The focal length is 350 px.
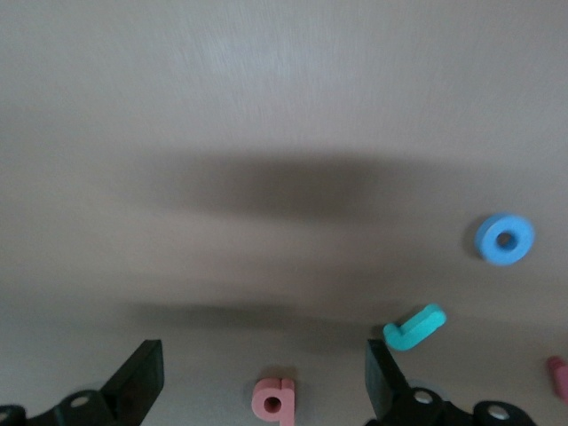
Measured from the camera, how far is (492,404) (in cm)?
9.9

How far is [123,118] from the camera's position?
0.16 meters

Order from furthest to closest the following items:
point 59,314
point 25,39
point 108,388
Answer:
1. point 59,314
2. point 25,39
3. point 108,388

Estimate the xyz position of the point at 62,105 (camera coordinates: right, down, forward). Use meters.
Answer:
(-0.106, -0.053, 0.162)

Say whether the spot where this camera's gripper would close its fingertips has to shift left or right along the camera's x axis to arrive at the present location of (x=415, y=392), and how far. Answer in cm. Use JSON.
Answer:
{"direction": "right", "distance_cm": 5.1}

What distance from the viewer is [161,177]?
0.17m

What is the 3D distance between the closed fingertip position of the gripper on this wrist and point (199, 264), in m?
0.06

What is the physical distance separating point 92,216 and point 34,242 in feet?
0.12

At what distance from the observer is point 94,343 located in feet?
0.65

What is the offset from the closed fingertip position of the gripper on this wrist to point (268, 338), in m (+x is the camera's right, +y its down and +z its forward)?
(0.000, 0.007, 0.031)

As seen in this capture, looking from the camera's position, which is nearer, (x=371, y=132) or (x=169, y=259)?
(x=371, y=132)

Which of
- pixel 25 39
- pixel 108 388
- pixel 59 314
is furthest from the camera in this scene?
pixel 59 314

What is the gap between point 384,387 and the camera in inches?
4.69

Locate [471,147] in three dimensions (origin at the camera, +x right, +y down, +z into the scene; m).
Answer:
(0.088, -0.033, 0.163)

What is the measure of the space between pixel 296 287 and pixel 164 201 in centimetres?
8.3

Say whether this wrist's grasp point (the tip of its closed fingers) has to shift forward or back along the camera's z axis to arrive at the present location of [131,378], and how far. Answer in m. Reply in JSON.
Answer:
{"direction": "back", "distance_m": 0.044}

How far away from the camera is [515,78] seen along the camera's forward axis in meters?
0.15

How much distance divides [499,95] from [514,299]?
0.11 m

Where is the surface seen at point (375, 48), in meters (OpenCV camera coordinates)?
(0.040, -0.075, 0.152)

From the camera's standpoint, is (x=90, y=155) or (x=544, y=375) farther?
(x=544, y=375)

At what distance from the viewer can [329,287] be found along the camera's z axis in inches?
7.29

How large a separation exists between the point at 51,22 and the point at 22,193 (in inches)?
3.28

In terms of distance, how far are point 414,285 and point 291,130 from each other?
0.343 feet

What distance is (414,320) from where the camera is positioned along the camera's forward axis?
18.6 cm

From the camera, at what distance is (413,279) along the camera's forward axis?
0.600 ft

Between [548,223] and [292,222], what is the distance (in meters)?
0.13

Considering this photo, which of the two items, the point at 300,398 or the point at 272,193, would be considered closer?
the point at 272,193
